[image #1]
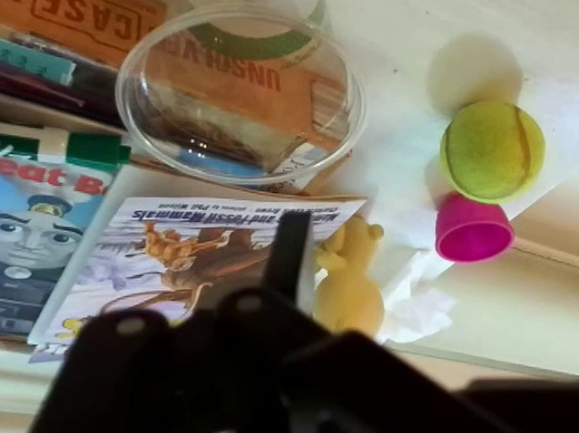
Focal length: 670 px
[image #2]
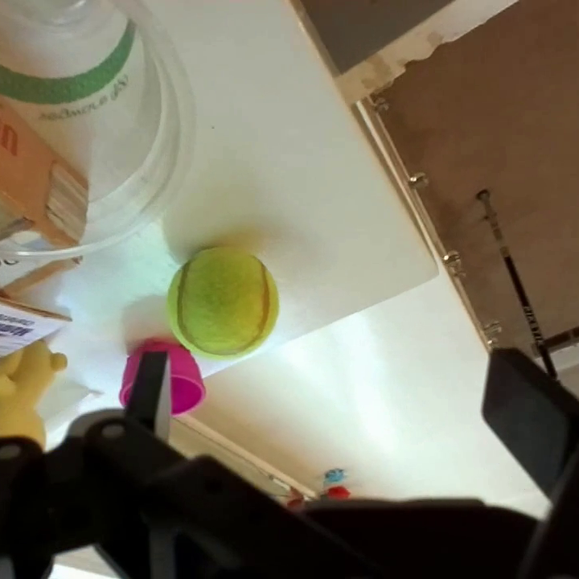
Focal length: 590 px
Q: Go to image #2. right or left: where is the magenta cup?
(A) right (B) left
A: B
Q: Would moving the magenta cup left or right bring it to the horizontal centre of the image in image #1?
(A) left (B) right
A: A
